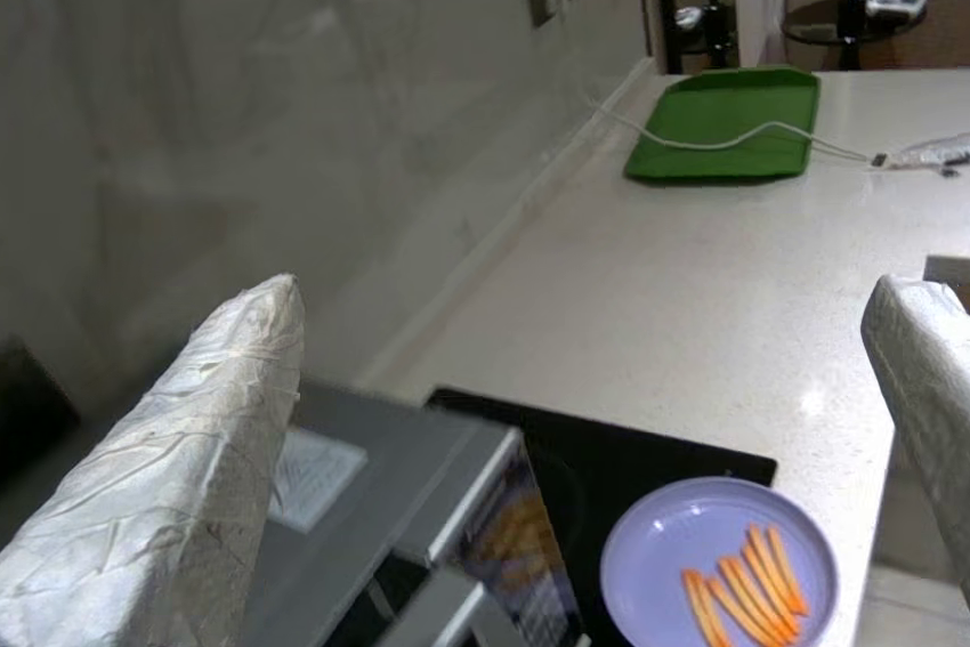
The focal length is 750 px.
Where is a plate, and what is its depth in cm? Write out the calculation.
Location: (684, 527)
Edge pixels: (601, 580), (837, 580)
Apparent span = 837 - 601 = 236 px
Physical span ≈ 20.0 cm
Depth = focal length × physical span / apparent span = 750 × 20.0 / 236 = 63.6 cm
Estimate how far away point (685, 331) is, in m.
0.948
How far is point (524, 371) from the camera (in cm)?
96.5
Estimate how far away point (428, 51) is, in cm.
99.5
